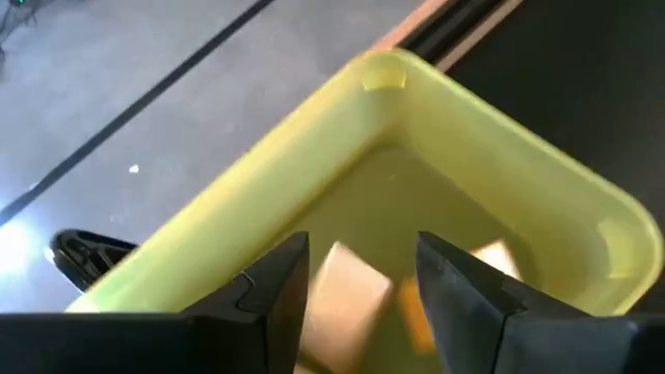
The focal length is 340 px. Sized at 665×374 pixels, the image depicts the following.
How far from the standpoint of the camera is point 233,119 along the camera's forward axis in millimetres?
1358

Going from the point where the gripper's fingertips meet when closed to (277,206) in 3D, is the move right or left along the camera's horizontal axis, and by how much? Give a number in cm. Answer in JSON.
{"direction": "left", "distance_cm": 4.0}

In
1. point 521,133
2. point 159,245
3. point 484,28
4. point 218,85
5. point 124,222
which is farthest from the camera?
point 218,85

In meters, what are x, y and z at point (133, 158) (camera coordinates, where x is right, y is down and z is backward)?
(-0.848, -0.133, -1.410)

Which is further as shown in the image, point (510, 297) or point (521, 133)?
point (521, 133)

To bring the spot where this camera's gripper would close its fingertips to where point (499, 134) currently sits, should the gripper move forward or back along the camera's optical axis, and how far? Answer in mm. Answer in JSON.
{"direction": "forward", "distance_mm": 21}

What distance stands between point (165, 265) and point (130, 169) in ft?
4.781

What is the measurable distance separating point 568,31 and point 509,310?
8.32 inches

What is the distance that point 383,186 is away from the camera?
187 millimetres

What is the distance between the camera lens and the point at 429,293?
0.093m

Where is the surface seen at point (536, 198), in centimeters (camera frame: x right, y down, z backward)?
(8.3, 0.4, -13.8)

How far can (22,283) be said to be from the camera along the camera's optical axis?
1.295m

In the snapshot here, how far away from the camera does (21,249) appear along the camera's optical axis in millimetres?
1363

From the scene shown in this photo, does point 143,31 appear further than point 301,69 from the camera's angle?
Yes

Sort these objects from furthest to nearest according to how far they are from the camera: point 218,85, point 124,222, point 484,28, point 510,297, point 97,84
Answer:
point 97,84, point 218,85, point 124,222, point 484,28, point 510,297

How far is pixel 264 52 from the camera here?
1454 millimetres

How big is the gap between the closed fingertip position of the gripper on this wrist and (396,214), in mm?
75

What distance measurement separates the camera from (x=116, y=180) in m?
1.389

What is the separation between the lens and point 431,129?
165 millimetres

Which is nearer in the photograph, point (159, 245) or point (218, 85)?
point (159, 245)

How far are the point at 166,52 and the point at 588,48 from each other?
179.1 cm

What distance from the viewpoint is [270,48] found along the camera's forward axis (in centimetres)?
145.3

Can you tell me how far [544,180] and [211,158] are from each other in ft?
4.340

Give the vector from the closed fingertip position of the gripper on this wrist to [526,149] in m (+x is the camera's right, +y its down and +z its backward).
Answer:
(0.061, -0.034, -0.015)

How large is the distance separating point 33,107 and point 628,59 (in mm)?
2278

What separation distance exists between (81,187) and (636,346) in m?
1.777

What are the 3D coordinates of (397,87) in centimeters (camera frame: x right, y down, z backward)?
(2.9, -4.8, -15.8)
